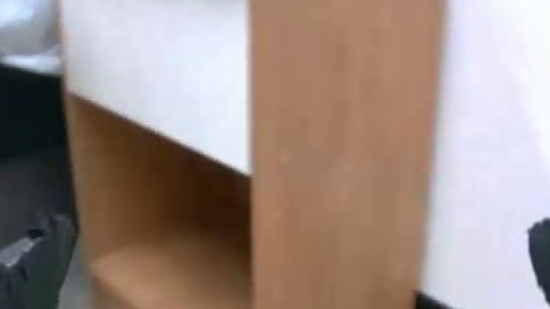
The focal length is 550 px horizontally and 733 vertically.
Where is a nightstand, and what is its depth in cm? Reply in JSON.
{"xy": [256, 148], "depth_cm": 52.1}
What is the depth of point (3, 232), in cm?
94.8
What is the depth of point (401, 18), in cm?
62.8
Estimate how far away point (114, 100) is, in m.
0.688
